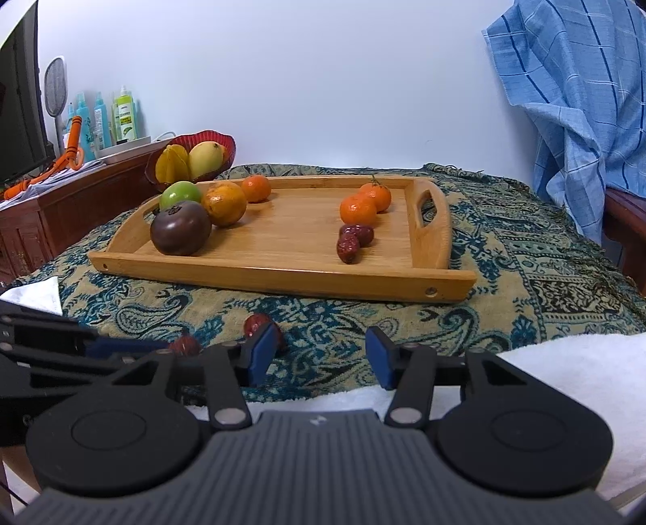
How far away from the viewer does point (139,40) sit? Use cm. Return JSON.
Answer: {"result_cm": 66.7}
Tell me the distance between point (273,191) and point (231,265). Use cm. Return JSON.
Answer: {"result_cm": 23.9}
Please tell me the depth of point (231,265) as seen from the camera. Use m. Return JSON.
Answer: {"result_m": 0.224}
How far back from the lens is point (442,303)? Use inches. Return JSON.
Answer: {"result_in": 8.1}
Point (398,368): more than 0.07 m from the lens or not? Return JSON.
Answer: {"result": true}
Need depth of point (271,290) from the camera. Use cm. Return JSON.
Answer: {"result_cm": 22.8}
